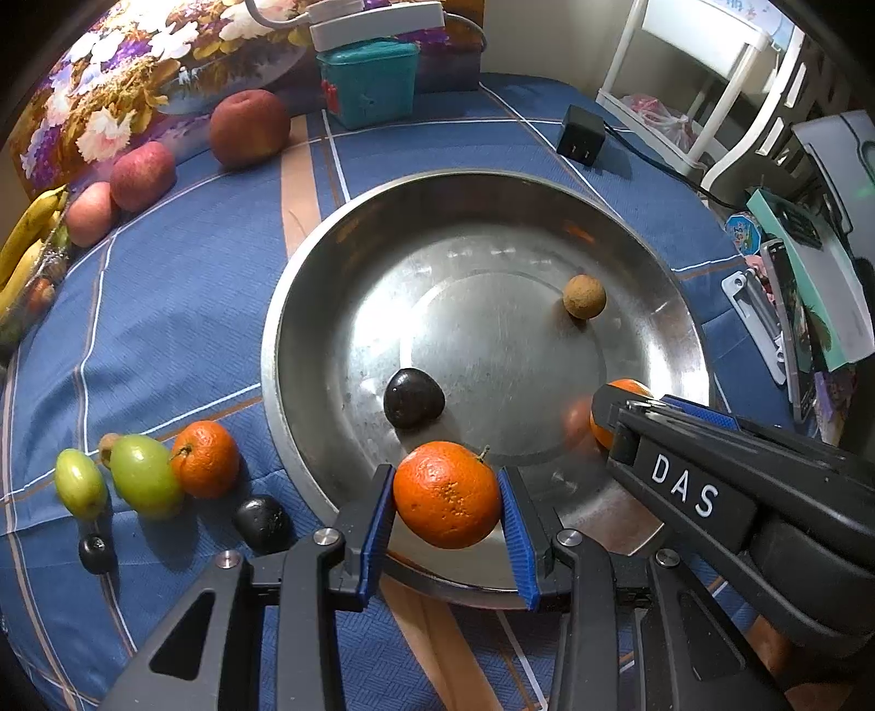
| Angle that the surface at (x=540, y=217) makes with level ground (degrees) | 53 |
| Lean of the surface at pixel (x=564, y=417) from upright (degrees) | 88 |
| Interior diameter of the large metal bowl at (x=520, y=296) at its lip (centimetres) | 21.1 |
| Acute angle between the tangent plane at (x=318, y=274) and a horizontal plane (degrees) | 56 |
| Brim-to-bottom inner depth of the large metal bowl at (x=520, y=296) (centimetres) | 2.9 |
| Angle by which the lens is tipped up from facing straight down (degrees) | 24 |
